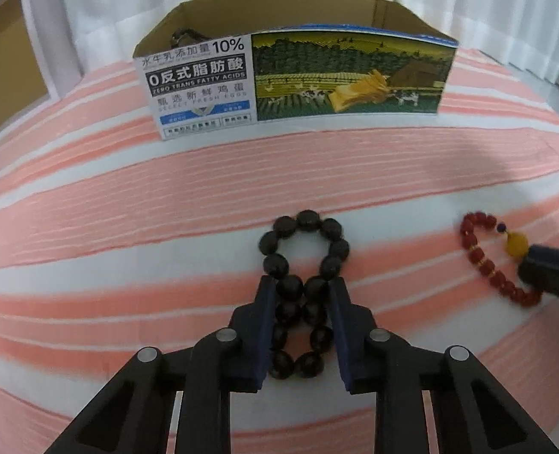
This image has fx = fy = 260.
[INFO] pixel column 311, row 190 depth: 16.3 cm
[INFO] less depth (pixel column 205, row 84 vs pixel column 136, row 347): pixel column 136, row 347
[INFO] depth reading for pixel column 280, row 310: 11.7 cm
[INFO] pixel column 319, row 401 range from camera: 9.5 cm
